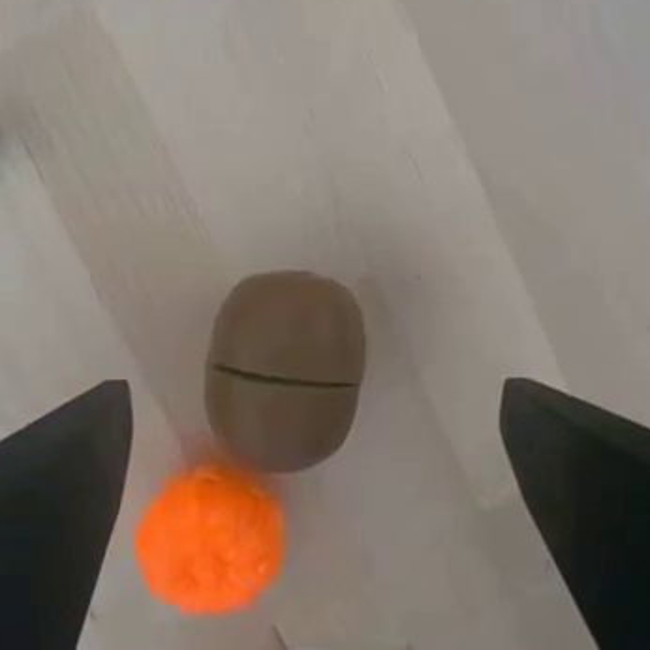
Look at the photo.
**If you stood behind the camera looking the way it points, which hand would be on the side of the fuzzy orange ball: right or left?**
left

**If the fuzzy orange ball were pushed to the right in the image, would it end up nearer the photo's centre?**
yes

